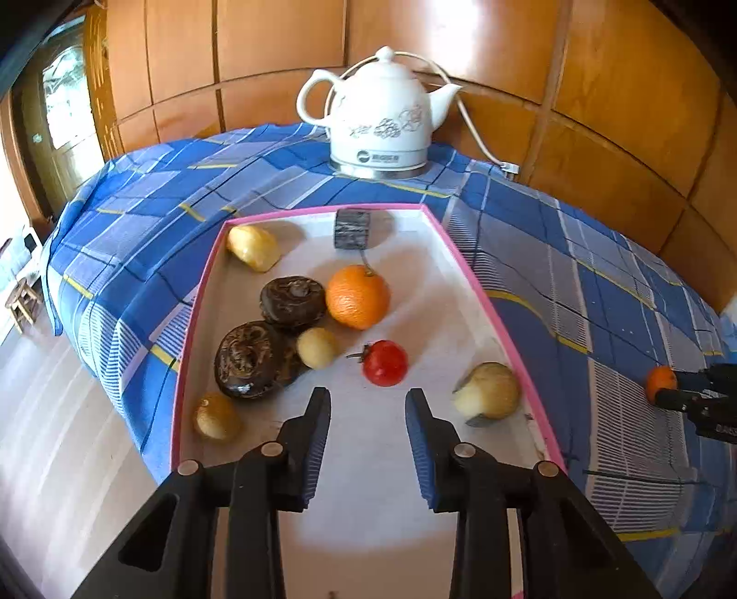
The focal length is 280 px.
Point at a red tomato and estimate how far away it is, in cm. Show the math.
Pixel: (385, 361)
Endpoints: (384, 340), (384, 386)
Apparent size = 386 - 340 = 46 px
Physical size: about 2.5 cm
Depth = focal length * physical size / apparent size = 280 * 2.5 / 46 = 15.2 cm
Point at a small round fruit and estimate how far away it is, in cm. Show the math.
Pixel: (316, 344)
Endpoints: (310, 329), (325, 367)
Apparent size = sqrt((325 - 310)^2 + (367 - 329)^2) = 41 px
Physical size: about 2.4 cm
Depth = focal length * physical size / apparent size = 280 * 2.4 / 41 = 16.4 cm
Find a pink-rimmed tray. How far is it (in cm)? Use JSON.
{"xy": [367, 537], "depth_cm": 11.0}
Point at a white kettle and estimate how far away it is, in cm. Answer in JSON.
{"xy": [382, 119], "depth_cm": 29.2}
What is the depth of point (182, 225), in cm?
26.9
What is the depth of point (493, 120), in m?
0.38
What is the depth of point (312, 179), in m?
0.35
